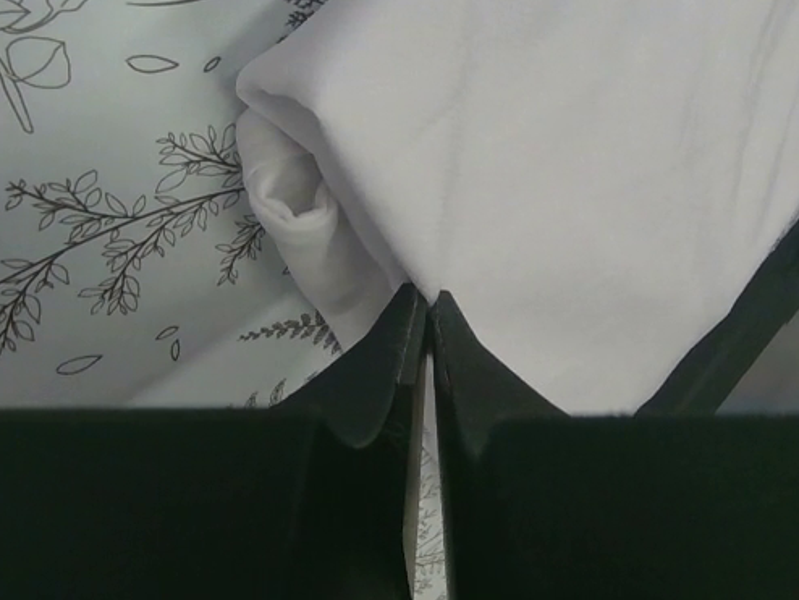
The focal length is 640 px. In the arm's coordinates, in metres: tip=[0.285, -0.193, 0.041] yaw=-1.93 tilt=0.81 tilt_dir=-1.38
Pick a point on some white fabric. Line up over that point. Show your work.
White fabric: pixel (552, 109)
Spot straight below the gripper: (391, 279)
Gap right in the image ≈ 0.049 m
Gap up in the image ≈ 0.034 m
Image right, in the arm's axes = (cos(yaw), sin(yaw)) = (cos(-1.93), sin(-1.93)) = (-0.352, -0.936)
Image up, in the arm's axes = (-sin(yaw), cos(yaw)) = (0.936, -0.352)
Move = gap right × image right + gap up × image up = 0.049 × (-0.352, -0.936) + 0.034 × (0.936, -0.352) = (0.015, -0.058) m
New position = tip + move = (0.285, -0.193) + (0.015, -0.058) = (0.300, -0.251) m
Length of the move = √(0.015² + (-0.058)²) = 0.060 m
Lined up already (within 0.02 m)? 0.060 ≥ 0.02, so no
